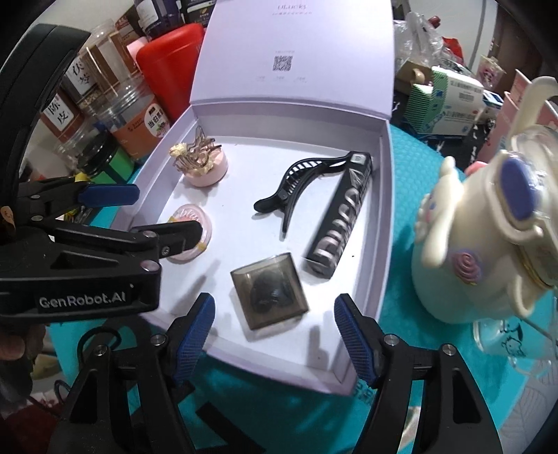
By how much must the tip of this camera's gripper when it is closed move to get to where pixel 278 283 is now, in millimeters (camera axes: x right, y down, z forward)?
(2, -6, 13)

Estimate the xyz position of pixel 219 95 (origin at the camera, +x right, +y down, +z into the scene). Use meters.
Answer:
(-0.062, -0.158, 0.195)

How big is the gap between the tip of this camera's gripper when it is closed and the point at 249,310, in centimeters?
2.6

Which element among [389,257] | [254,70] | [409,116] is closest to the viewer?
[389,257]

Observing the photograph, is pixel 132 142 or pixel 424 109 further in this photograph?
pixel 132 142

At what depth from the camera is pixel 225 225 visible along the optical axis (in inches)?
7.92

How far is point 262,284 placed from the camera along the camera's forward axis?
0.143m

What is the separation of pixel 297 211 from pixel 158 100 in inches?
9.94

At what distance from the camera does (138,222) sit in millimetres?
188

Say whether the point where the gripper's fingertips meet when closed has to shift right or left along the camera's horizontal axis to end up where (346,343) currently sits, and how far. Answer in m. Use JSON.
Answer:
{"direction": "right", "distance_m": 0.034}

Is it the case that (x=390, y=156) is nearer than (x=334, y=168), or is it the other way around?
(x=390, y=156)

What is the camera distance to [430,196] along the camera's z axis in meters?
0.111

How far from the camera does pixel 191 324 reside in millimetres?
84

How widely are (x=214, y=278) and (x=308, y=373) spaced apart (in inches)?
4.39

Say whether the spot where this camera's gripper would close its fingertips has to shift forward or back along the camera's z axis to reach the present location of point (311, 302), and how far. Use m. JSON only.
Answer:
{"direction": "forward", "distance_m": 0.036}

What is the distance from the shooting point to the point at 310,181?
0.200 m

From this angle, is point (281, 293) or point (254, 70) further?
point (254, 70)

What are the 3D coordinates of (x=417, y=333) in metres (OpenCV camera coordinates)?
(0.123, 0.082, 0.142)

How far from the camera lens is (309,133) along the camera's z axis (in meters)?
0.210

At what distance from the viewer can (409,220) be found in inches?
7.10

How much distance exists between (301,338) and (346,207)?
0.110 m

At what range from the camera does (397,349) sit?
6.5 centimetres

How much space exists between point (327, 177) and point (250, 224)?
0.294 feet

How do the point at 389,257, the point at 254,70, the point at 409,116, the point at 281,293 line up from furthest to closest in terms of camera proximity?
the point at 409,116
the point at 254,70
the point at 281,293
the point at 389,257

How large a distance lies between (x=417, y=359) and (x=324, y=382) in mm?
60

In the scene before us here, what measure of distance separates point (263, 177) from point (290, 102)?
0.274 ft

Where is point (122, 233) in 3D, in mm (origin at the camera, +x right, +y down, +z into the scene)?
(-66, -2, 77)
